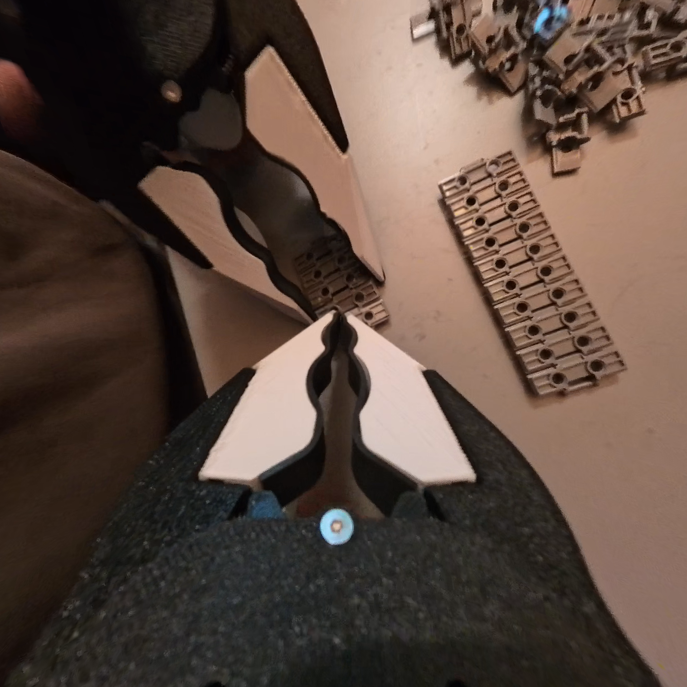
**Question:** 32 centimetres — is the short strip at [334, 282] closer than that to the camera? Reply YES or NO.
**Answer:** YES.

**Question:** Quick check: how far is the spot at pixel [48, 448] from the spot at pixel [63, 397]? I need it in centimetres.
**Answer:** Close to 2.8 centimetres.

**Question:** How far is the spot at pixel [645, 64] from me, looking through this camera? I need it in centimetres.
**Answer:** Maybe 13.3 centimetres.

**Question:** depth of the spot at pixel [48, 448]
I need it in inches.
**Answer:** That's 6.1 inches.

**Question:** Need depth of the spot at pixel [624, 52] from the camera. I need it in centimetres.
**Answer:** 13.5 centimetres or so.

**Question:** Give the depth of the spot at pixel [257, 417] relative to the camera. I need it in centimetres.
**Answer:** Roughly 7.8 centimetres from the viewpoint.

